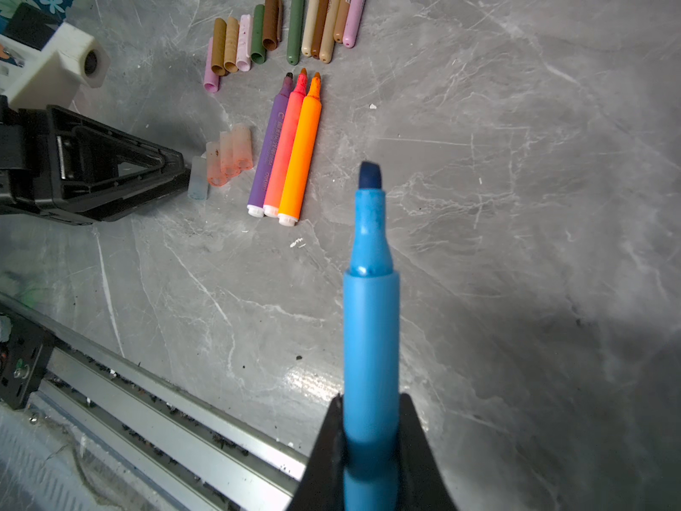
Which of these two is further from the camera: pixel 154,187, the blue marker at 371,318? pixel 154,187
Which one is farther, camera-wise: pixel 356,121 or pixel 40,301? pixel 40,301
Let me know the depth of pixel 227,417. 22.0 cm
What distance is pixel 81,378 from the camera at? 30.3 cm
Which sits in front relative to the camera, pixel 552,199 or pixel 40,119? pixel 552,199
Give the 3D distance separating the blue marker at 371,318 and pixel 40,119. 27.2 cm
